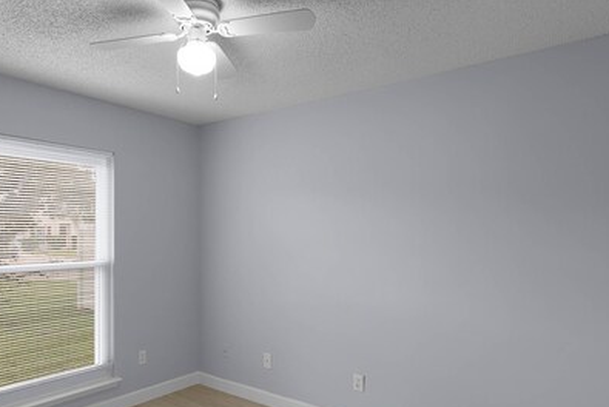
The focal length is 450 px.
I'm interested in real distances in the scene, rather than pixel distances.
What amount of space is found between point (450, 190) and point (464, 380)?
124cm

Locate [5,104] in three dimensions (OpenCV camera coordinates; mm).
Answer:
(-2099, -697, 2951)

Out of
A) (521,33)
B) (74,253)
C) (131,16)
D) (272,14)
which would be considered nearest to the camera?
(272,14)

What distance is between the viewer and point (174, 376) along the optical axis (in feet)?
13.3

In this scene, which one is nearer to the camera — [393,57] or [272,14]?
[272,14]

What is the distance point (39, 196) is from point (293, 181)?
79.4 inches

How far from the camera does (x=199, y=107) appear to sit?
387cm

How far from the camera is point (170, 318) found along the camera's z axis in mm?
4060

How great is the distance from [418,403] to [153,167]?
291 centimetres

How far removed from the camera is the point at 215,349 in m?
4.23

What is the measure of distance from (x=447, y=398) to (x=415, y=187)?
4.71 feet

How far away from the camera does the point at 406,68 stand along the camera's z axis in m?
3.15

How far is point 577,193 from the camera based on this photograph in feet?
8.97

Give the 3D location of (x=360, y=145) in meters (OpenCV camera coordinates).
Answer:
(0.40, -0.43, 3.53)

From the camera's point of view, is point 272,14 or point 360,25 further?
point 360,25

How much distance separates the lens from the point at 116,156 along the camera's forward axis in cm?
368

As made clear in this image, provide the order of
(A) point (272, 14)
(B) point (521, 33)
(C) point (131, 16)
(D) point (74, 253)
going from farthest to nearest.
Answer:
(D) point (74, 253)
(B) point (521, 33)
(C) point (131, 16)
(A) point (272, 14)

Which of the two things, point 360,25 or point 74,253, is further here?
point 74,253

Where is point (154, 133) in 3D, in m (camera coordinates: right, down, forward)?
(-1.39, -0.64, 4.05)

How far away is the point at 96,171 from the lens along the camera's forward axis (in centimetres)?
360

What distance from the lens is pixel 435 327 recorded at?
10.1ft

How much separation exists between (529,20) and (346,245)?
1.80m

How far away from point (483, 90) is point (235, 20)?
5.84ft
